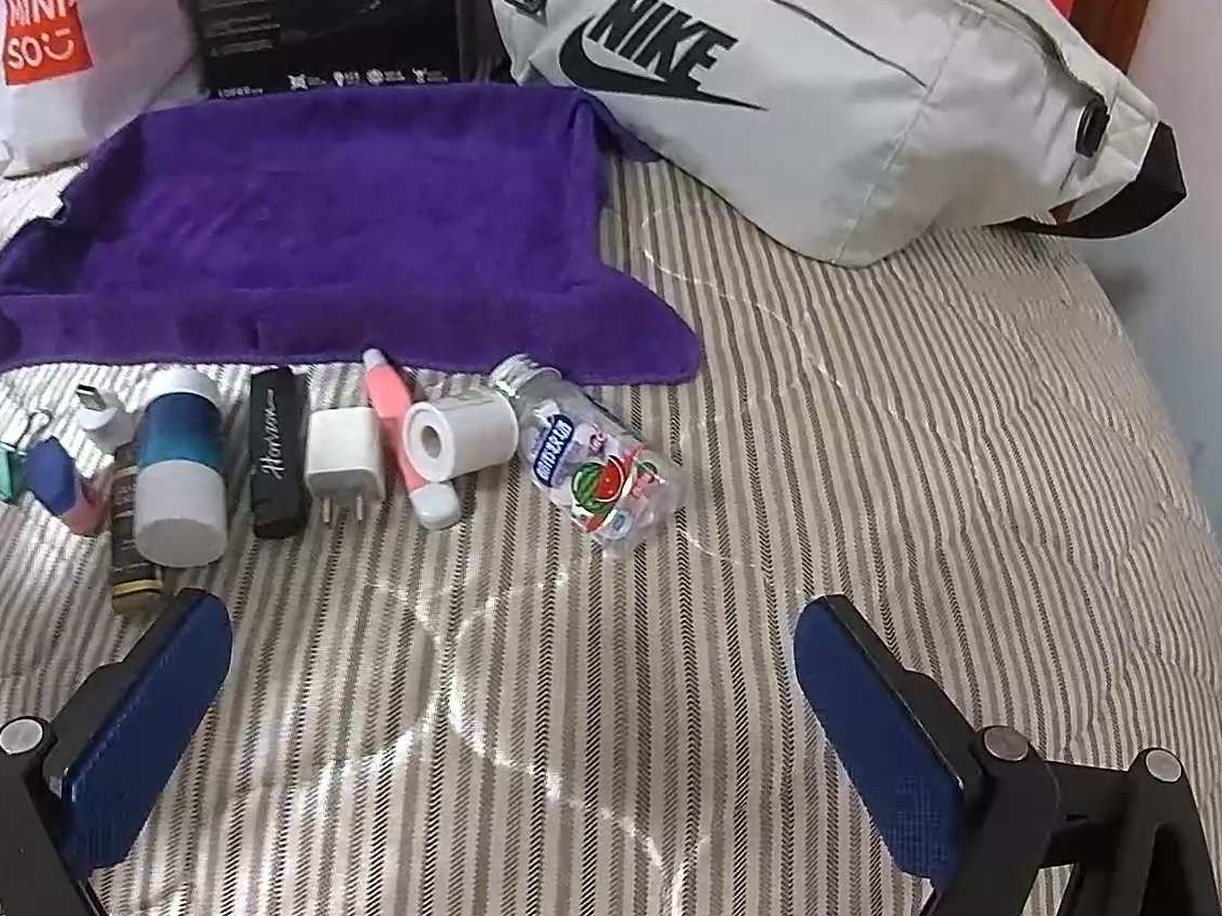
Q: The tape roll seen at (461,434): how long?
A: Approximately 4.2 cm.
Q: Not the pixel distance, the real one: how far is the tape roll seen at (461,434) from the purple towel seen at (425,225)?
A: Approximately 16.3 cm.
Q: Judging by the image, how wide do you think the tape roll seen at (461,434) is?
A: Approximately 2.7 cm.
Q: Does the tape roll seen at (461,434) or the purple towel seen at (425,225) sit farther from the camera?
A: The purple towel.
